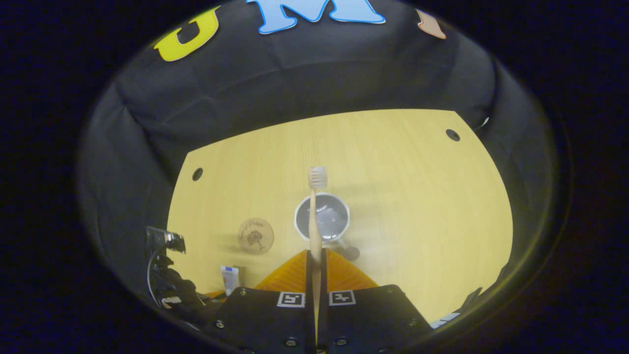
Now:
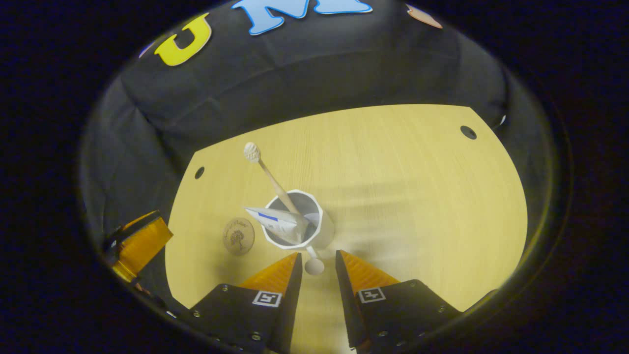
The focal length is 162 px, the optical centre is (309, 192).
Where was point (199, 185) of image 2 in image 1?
[198, 187]
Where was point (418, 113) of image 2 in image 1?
[411, 120]
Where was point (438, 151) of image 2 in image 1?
[429, 156]
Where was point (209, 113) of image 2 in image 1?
[204, 111]
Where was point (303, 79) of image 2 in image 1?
[306, 82]
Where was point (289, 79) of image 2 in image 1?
[292, 82]
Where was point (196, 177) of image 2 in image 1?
[194, 178]
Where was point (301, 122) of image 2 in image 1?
[305, 125]
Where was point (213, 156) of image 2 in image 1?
[211, 157]
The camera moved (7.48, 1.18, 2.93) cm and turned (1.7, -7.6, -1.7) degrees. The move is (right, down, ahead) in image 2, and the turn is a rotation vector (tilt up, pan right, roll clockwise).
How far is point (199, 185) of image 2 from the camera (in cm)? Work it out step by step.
In image 1: (198, 187)
Lens distortion: too large to triangulate
Estimated depth ≈ 43.9 cm
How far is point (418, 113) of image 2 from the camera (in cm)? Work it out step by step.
In image 1: (411, 120)
Lens distortion: too large to triangulate
Estimated depth ≈ 31.5 cm
